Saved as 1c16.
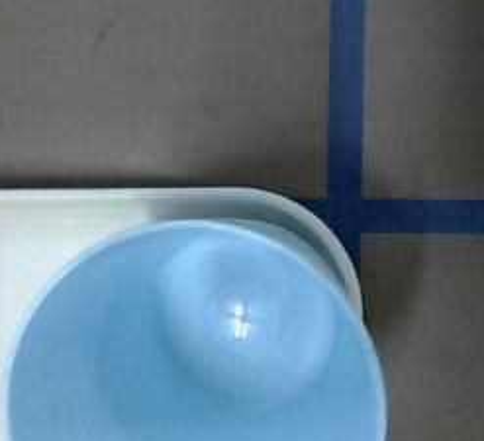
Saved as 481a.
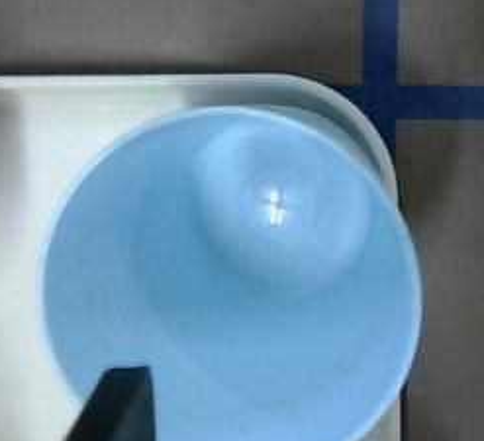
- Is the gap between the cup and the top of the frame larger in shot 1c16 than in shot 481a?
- Yes
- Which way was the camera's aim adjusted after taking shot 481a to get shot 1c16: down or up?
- Up
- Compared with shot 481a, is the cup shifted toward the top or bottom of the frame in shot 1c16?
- Bottom
